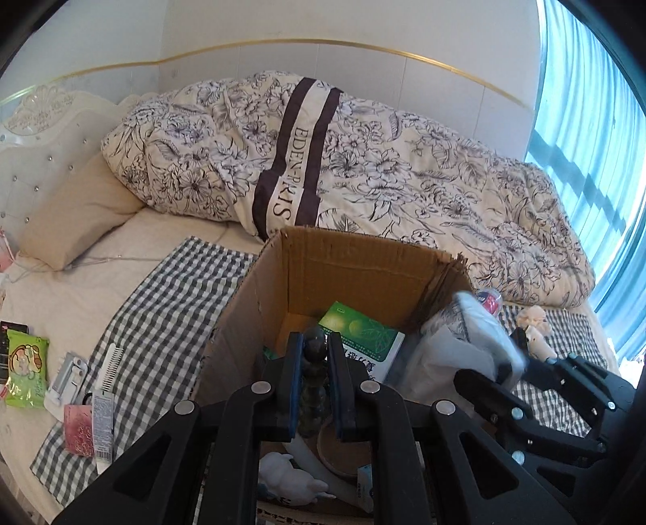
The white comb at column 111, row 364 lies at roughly 24.9 cm from the camera.
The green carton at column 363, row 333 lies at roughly 25.5 cm from the camera.
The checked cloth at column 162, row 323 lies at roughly 31.5 cm from the camera.
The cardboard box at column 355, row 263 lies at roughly 29.4 cm from the camera.
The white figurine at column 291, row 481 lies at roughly 16.1 cm from the camera.
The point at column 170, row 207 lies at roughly 52.6 cm from the camera.
